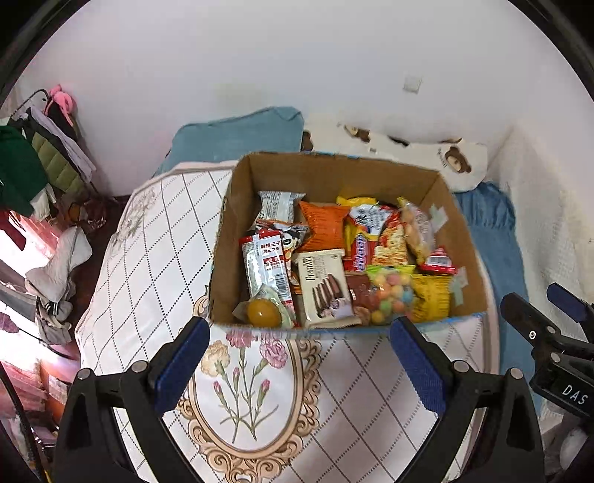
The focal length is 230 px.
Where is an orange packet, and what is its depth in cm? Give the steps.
Location: (323, 227)
Endpoints: (323, 250), (324, 204)
Size in pixels = √((324 − 323)² + (250 − 204)²) = 46 px
Actual size ≈ 7.0 cm
Depth = focal length × actual size / size in pixels = 230 × 7.0 / 46 = 35.0 cm
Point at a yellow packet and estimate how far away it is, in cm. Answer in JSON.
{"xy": [433, 297], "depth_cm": 26.7}
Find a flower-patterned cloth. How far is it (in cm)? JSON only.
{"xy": [245, 382], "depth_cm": 26.2}
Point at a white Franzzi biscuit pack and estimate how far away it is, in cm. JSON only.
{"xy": [325, 285], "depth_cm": 29.1}
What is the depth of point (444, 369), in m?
0.063
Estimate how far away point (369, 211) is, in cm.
35.4
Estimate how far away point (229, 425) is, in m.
0.233
